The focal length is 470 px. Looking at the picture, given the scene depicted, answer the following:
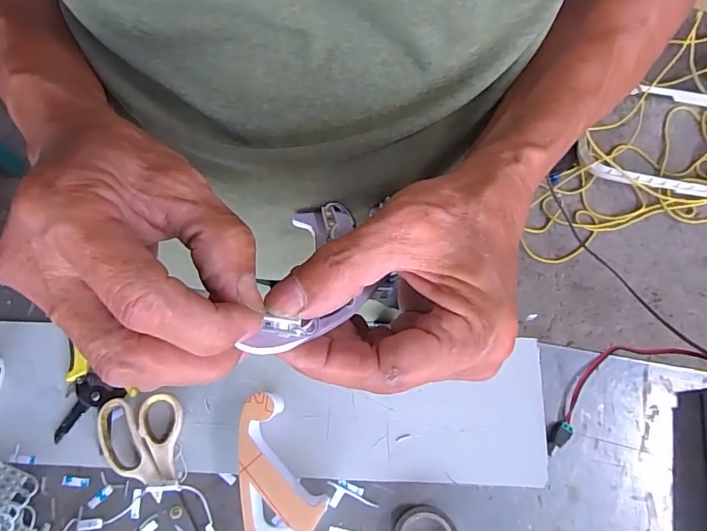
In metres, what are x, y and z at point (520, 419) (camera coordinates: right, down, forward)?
(0.156, 0.145, 0.430)

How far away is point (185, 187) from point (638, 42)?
10.32 inches

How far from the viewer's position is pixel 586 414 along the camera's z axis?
1.445 ft

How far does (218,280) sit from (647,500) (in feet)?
1.470

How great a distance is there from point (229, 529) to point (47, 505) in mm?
173

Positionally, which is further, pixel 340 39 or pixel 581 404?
pixel 581 404

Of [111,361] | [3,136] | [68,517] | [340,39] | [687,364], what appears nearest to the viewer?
[111,361]

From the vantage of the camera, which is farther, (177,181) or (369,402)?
(369,402)

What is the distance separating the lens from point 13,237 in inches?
6.02

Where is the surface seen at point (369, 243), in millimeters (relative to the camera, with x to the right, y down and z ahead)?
(6, -8, 180)

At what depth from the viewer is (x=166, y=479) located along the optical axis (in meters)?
0.413

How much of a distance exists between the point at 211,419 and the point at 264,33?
34.5cm

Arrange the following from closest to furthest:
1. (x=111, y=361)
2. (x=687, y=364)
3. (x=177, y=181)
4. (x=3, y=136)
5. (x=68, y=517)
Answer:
(x=111, y=361), (x=177, y=181), (x=68, y=517), (x=687, y=364), (x=3, y=136)

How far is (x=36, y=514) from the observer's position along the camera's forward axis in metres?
0.408

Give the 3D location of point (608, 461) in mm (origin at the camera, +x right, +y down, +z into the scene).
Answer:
(235, 182, 424)

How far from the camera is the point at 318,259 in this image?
0.596ft

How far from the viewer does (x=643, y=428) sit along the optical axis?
436mm

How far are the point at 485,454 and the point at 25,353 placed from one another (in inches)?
18.57

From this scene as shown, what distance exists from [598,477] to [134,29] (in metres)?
0.494

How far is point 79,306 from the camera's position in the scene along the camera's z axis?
154mm

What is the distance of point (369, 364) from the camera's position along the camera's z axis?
6.91 inches

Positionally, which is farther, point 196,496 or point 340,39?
point 196,496

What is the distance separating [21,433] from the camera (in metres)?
0.434
